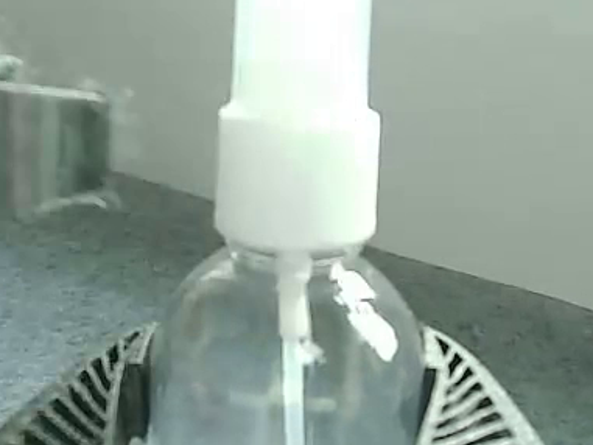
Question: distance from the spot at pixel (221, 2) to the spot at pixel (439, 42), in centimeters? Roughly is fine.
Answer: It's about 16cm.

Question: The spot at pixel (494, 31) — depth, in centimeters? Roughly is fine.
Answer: The camera is 43cm from the spot at pixel (494, 31).

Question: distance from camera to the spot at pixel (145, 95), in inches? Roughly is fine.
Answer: Close to 23in.

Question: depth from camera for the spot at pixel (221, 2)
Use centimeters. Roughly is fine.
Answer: The camera is 51cm from the spot at pixel (221, 2).

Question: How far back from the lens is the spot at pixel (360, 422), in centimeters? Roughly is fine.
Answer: Approximately 10cm.

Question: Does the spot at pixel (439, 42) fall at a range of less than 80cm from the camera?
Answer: Yes

